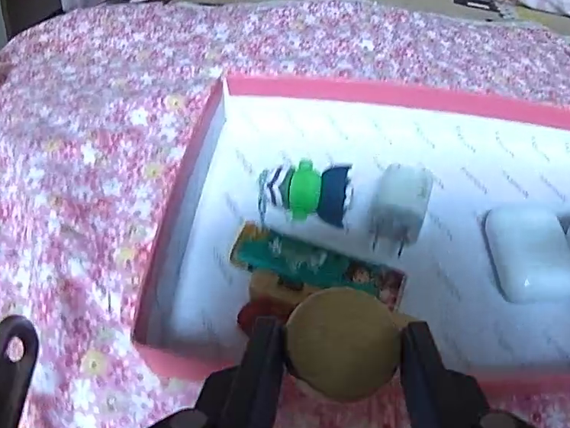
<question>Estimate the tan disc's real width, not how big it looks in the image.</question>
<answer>about 2.8 centimetres</answer>
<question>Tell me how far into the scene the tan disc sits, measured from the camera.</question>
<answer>about 11.5 centimetres</answer>
